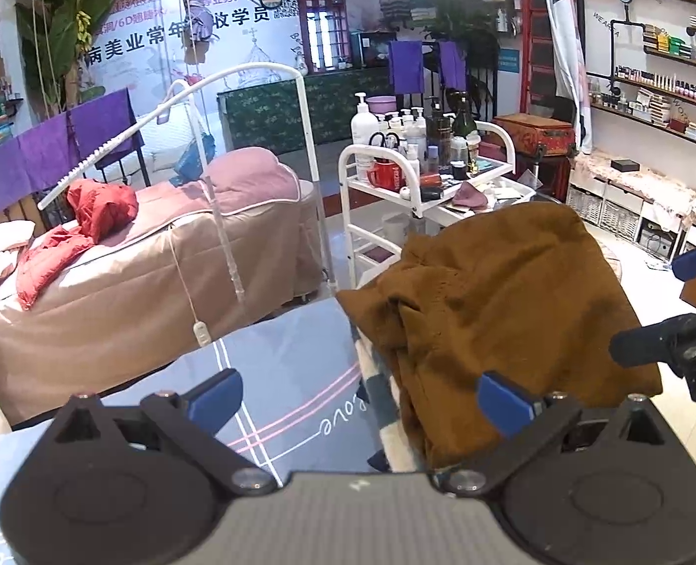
In camera coordinates, pixel (621, 509) has a depth of 0.04 meters.
In camera coordinates, pixel (576, 57) has a depth of 1.55 meters.
In camera coordinates, pixel (299, 22) has a depth of 2.91 meters.
In camera coordinates, pixel (486, 204) has a depth of 0.83 meters.
In camera coordinates, pixel (226, 22) has a depth of 2.64 meters.
